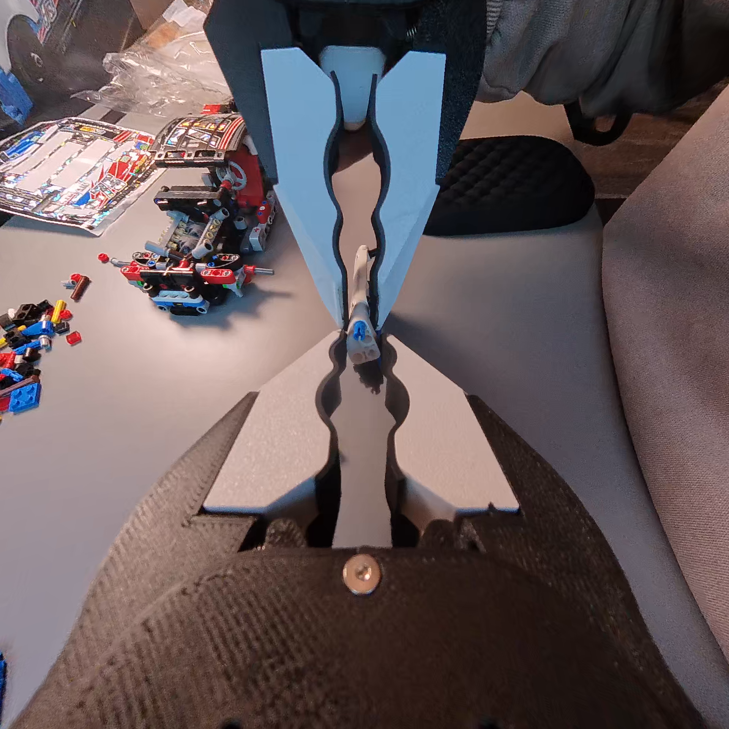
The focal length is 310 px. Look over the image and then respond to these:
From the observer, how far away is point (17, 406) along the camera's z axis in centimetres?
20.6

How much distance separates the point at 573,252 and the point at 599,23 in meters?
0.139

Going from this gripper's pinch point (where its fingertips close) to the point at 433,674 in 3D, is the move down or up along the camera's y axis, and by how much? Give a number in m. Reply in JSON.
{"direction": "down", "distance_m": 0.055}

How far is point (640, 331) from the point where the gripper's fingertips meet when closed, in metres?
0.167

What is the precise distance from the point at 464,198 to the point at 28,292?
0.384m

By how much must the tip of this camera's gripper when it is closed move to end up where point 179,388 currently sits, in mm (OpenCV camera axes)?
(-127, 31, 58)

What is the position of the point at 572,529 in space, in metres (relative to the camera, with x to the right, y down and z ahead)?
(0.041, 0.033, 0.060)

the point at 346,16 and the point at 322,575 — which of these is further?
the point at 346,16

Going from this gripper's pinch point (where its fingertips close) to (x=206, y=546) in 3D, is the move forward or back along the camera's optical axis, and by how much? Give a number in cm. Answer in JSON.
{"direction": "back", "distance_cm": 9.5}

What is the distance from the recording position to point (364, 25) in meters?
0.110

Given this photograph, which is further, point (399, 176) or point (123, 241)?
point (123, 241)

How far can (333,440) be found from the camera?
79mm

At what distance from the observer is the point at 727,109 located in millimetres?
155

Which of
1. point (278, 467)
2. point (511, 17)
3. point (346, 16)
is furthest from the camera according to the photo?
point (511, 17)

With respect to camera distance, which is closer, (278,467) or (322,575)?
(322,575)

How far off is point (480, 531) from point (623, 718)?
0.087ft

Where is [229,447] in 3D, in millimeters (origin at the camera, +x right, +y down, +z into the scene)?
(-34, 21, 77)

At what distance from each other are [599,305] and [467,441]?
21.8 centimetres

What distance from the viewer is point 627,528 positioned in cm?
15.7

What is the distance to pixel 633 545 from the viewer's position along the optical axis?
15.3 centimetres

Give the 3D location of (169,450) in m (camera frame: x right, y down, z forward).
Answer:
(-0.120, 0.053, 0.189)

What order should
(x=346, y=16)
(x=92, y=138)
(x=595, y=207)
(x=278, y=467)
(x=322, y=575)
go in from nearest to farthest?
1. (x=322, y=575)
2. (x=278, y=467)
3. (x=346, y=16)
4. (x=595, y=207)
5. (x=92, y=138)

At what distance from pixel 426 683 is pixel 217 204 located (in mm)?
282

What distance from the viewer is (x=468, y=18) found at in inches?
4.14

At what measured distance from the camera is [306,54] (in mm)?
112

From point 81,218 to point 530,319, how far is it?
41.8 cm

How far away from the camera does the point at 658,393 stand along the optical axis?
0.164 metres
